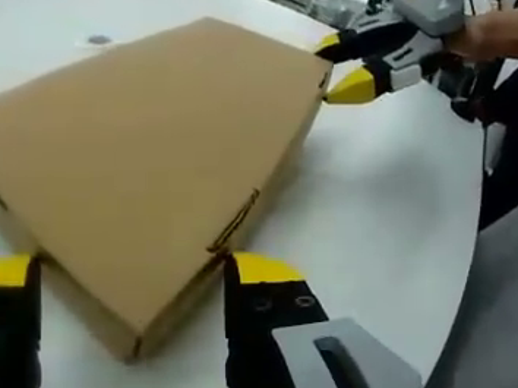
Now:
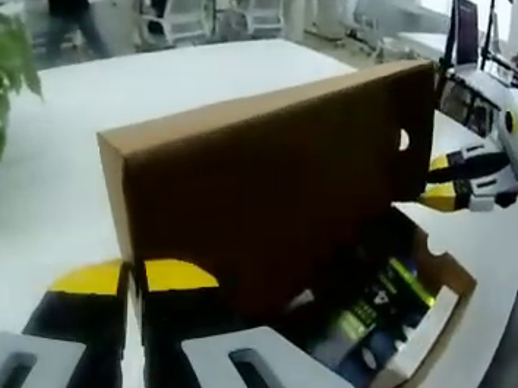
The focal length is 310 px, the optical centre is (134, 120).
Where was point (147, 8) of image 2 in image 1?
out of view
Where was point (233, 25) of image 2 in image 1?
out of view
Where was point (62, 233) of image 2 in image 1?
out of view
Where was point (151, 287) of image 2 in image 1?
on the gripper
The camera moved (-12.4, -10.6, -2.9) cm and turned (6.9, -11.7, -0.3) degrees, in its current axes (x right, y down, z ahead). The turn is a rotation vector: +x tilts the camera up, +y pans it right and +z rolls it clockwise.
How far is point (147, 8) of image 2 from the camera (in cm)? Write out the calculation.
In image 1: out of view, so can't triangulate
Estimated depth: about 295.5 cm
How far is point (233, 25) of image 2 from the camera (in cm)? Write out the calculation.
In image 1: out of view, so can't triangulate
Estimated depth: about 332.2 cm
